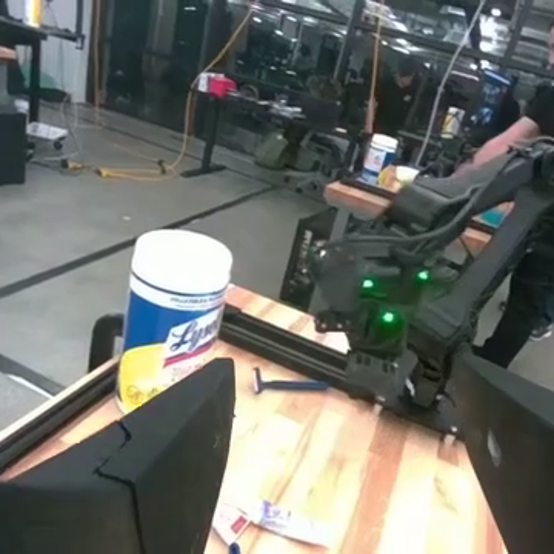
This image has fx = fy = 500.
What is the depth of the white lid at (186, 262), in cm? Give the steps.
Real size ≈ 10.1 cm
Edge pixels: (135, 252), (230, 271)
Size in the image = √((230 − 135)² + (271 − 252)²) = 97 px
Depth = focal length × real size / size in the image = 500 × 10.1 / 97 = 52.1 cm
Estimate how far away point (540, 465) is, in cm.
7.5
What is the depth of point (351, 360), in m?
0.540
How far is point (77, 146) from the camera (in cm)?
472.2
